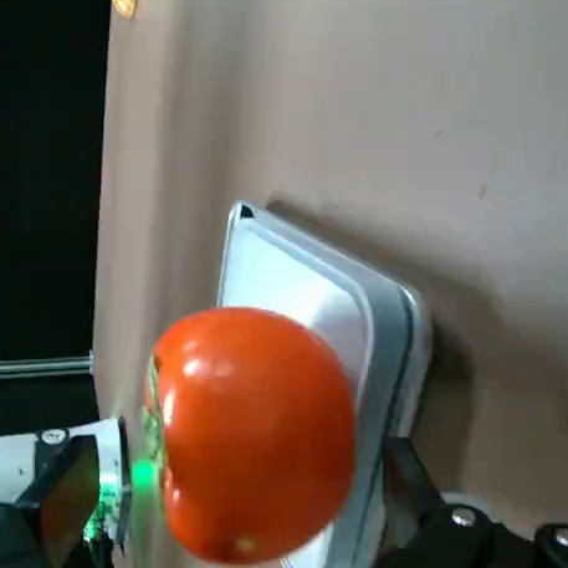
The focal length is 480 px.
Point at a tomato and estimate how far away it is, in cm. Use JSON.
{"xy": [252, 397], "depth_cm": 13.7}
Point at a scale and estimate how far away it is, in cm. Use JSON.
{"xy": [281, 269], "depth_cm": 22.2}
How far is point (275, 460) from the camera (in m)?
0.134
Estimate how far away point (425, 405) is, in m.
0.189
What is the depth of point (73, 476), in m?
0.120
